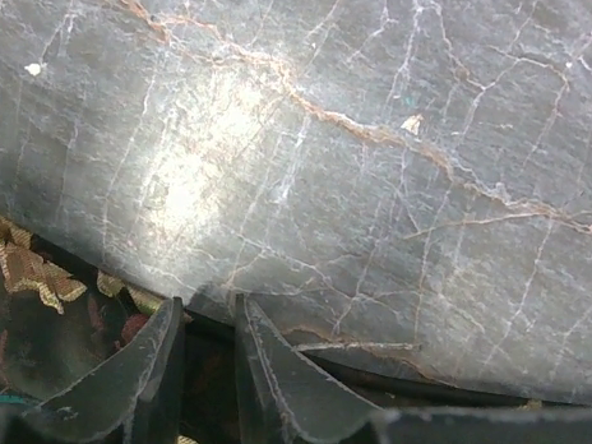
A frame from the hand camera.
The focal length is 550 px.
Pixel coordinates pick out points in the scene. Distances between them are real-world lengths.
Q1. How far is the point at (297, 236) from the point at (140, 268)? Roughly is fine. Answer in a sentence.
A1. The point at (297, 236) and the point at (140, 268) are 5 centimetres apart.

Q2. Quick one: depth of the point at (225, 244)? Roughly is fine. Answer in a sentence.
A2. From the lens, the point at (225, 244) is about 15 centimetres away.

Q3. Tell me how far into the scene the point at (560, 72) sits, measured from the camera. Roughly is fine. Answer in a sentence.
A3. In this image, the depth of the point at (560, 72) is roughly 13 centimetres.

